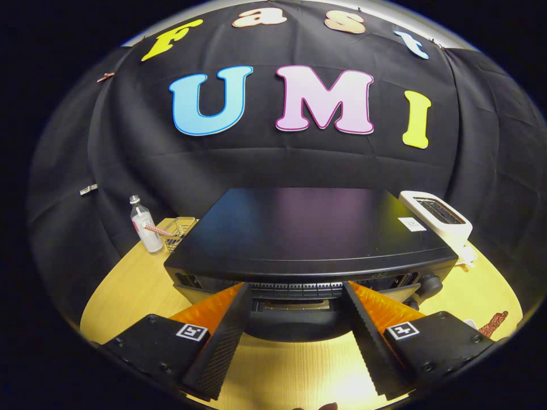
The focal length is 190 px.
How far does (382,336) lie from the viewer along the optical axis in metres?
0.057

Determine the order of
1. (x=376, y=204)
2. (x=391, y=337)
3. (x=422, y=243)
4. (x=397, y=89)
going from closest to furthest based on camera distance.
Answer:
(x=391, y=337) < (x=422, y=243) < (x=376, y=204) < (x=397, y=89)

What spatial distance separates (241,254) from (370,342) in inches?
5.53

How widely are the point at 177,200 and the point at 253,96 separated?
0.549m

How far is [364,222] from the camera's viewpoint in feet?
0.697

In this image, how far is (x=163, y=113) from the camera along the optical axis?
1.813ft

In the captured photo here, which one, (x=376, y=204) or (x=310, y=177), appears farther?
(x=310, y=177)

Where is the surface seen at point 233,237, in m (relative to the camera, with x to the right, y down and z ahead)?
(-0.044, 0.041, 0.200)

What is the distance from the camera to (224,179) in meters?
0.684

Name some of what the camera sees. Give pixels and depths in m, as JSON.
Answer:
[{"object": "toaster oven", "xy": [307, 228], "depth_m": 0.209}]

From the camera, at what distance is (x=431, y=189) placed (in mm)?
652

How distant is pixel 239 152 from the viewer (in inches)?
25.26

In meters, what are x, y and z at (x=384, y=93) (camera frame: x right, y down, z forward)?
(0.406, -0.510, 0.496)

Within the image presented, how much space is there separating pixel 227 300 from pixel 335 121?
2.204 feet

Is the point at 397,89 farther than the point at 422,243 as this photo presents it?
Yes

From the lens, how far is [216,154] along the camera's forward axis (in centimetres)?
64.2

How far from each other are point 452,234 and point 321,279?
12.33 inches

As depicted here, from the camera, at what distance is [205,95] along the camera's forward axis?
540 mm
